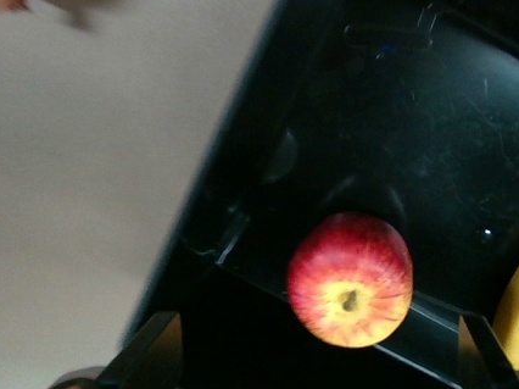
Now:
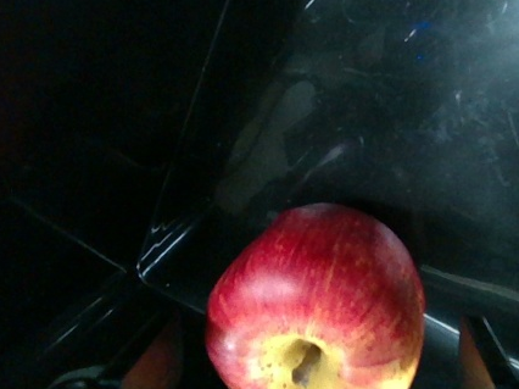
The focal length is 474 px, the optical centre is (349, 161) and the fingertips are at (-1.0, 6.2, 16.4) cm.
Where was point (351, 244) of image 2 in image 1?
[376, 232]
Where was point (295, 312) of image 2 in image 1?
[348, 267]
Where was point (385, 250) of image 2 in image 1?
[393, 237]
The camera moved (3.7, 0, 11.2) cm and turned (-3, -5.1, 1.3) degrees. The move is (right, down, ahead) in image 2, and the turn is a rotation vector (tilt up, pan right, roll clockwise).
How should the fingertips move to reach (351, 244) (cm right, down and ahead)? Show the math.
Same point in image 1: (376, 232)
Lens distortion: small
Corrected for the turn = (376, 232) rotated by (3, 5.1, -1.3) degrees = (420, 206)
Disparity in x = 420 − 351 = 69 px
Pixels from centre = 420 − 349 = 71 px
Depth = (focal length × move right − pixels from centre × move ahead) / disparity = (474 × 3.7 − 71 × 11.2) / 69 = (1753.8 − 795.2) / 69 = 958.6 / 69 = 13.9 cm
Right of the camera = (x − centre x) × depth / focal length = (351 − 349) × 13.9 / 474 = 0.1 cm
Down from the camera = (y − centre y) × depth / focal length = (244 − 161) × 13.9 / 474 = 2.4 cm
From the fingertips = (right, down, depth) − fingertips = (0.1, 2.4, 13.9) − (-1.0, 6.2, 16.4) = (1.1, -3.8, -2.5) cm
Between the fingers? no
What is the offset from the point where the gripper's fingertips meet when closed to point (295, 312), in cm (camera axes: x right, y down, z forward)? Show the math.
Same point in image 1: (348, 267)
Lens distortion: small
Corrected for the turn = (348, 267) rotated by (3, 5.1, -1.3) degrees = (392, 241)
Disparity in x = 392 − 295 = 97 px
Pixels from centre = 392 − 349 = 43 px
Depth = (focal length × move right − pixels from centre × move ahead) / disparity = (474 × 3.7 − 43 × 11.2) / 97 = (1753.8 − 481.6) / 97 = 1272.2 / 97 = 13.1 cm
Right of the camera = (x − centre x) × depth / focal length = (295 − 349) × 13.1 / 474 = -1.5 cm
Down from the camera = (y − centre y) × depth / focal length = (312 − 161) × 13.1 / 474 = 4.2 cm
From the fingertips = (right, down, depth) − fingertips = (-1.5, 4.2, 13.1) − (-1.0, 6.2, 16.4) = (-0.5, -2.0, -3.3) cm
Between the fingers? no
